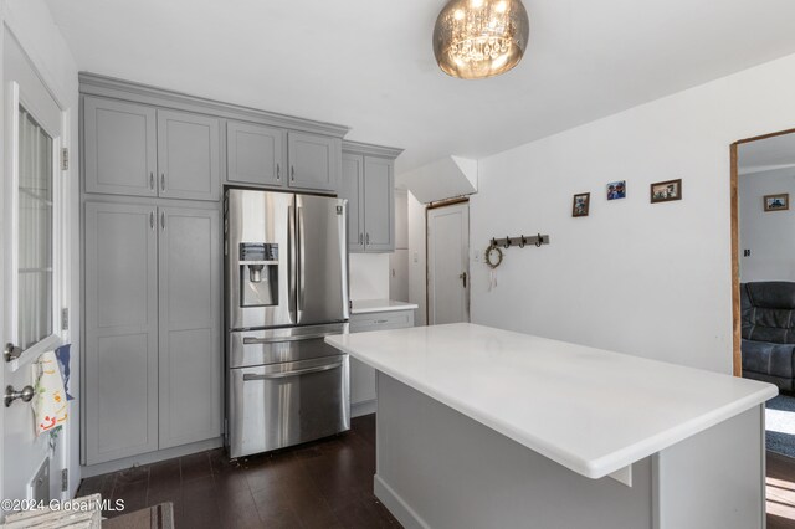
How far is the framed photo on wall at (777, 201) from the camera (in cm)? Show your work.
Edges: (762, 204), (789, 201)
Physical size ≈ 19.8 cm
Apparent size = √((789 - 762)² + (204 - 201)²) = 27 px
Focal length ≈ 390 px
Depth = focal length × physical size / apparent size = 390 × 19.8 / 27 = 286.0 cm
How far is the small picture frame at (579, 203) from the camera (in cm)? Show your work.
Edges: (581, 193), (581, 217)
Physical size ≈ 20.6 cm
Apparent size = 217 - 193 = 24 px
Depth = focal length × physical size / apparent size = 390 × 20.6 / 24 = 334.8 cm
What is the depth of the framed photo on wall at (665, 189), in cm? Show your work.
Edges: (650, 193), (681, 189)
Physical size ≈ 22.8 cm
Apparent size = √((681 - 650)² + (193 - 189)²) = 31 px
Depth = focal length × physical size / apparent size = 390 × 22.8 / 31 = 286.8 cm
